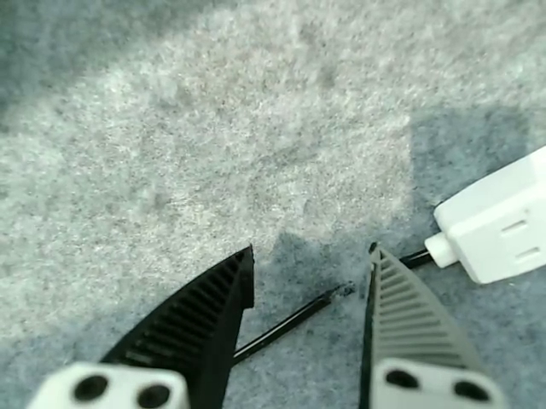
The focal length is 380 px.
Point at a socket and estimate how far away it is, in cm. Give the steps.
Pixel: (499, 225)
Edges: (478, 181), (525, 272)
Size in pixels = sqrt((525 - 478)**2 + (272 - 181)**2) = 102 px
Physical size ~ 3.2 cm
Distance from the camera = focal length * physical size / size in pixels = 380 * 3.2 / 102 = 11.9 cm
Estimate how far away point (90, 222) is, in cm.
14.3
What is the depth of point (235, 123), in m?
0.126
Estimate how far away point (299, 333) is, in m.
0.162
